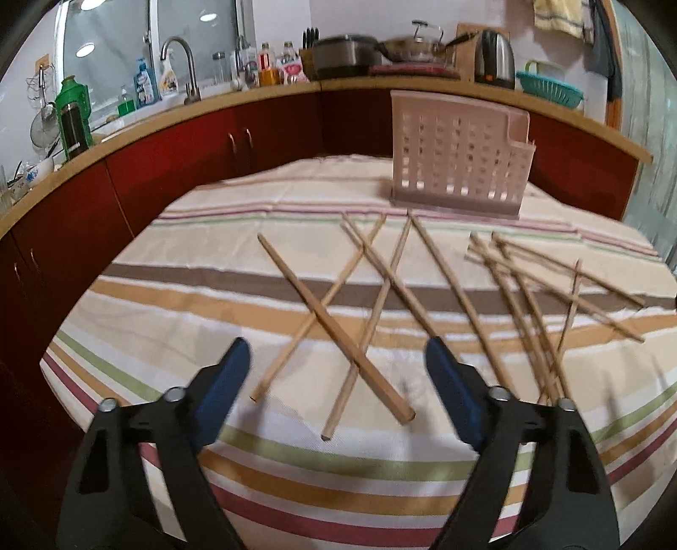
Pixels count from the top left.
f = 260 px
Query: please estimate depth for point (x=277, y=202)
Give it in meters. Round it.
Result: 0.36 m
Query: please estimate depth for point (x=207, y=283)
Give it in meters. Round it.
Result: 0.24 m
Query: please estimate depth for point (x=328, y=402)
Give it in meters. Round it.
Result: 0.15 m
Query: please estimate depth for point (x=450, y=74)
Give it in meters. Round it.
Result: 0.70 m
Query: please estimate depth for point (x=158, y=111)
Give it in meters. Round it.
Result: 0.80 m
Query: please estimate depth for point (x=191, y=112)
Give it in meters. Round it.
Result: 0.52 m
